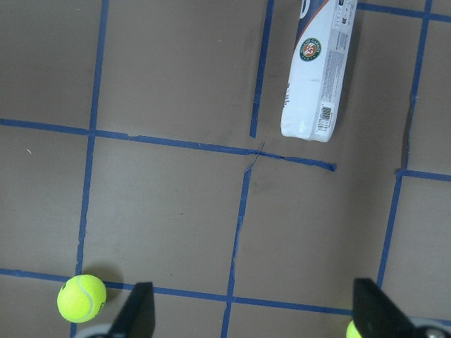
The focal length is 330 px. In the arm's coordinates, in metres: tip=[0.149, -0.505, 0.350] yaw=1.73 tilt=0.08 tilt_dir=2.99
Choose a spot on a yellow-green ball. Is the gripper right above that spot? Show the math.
Yellow-green ball: at (82, 297)
Where the gripper would land: (231, 199)
Gap right in the image: about -0.217 m
Gap up in the image: about -0.129 m
Image right, in the arm's axes = (cos(yaw), sin(yaw)) = (cos(1.73), sin(1.73)) = (-0.159, 0.987)
Image up, in the arm's axes = (-sin(yaw), cos(yaw)) = (-0.987, -0.159)
Move = gap right * image right + gap up * image up = -0.217 * (-0.159, 0.987) + (-0.129) * (-0.987, -0.159) = (0.162, -0.194) m
New position = tip + move = (0.149, -0.505) + (0.162, -0.194) = (0.311, -0.699) m
Distance to move = sqrt(0.162^2 + (-0.194)^2) = 0.253 m
Lined up (within 0.02 m)? 0.253 >= 0.02, so no
